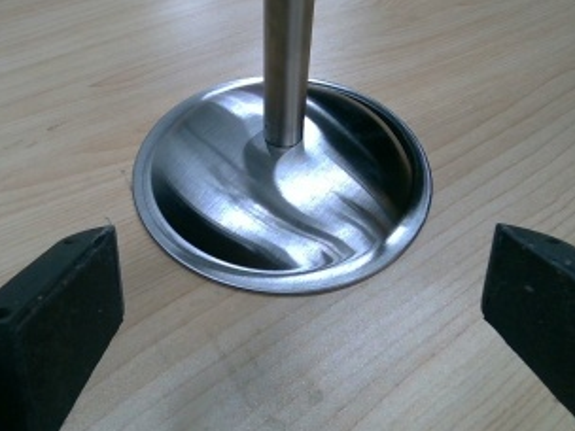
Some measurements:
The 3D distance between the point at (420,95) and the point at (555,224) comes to one hundred four millimetres.
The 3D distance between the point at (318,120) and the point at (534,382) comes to one hundred fifty-one millimetres.
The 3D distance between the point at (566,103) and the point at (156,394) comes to two hundred seventy millimetres.
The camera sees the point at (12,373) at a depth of fifty-eight millimetres.
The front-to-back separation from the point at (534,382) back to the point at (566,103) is one hundred two millimetres.
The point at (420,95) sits two hundred fifty-two millimetres from the camera.
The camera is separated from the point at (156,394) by one hundred forty-one millimetres.
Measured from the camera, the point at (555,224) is one hundred ninety-six millimetres away.
